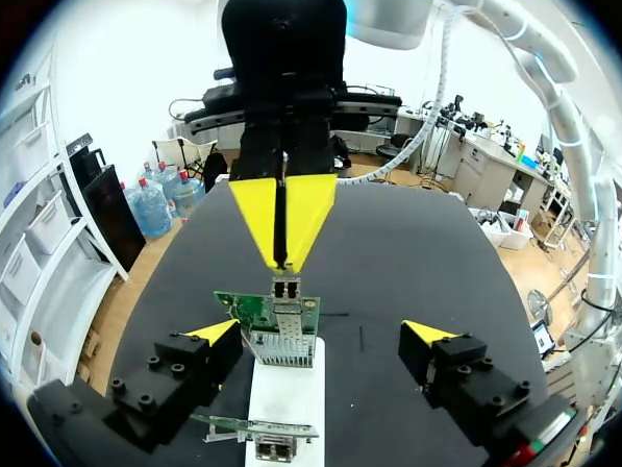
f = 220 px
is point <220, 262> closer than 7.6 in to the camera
No.
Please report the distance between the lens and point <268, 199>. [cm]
~10.1 cm.
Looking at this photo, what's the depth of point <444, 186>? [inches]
~83.7 in.
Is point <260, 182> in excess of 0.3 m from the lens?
No.
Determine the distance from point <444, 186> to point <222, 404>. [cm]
~263.8 cm.
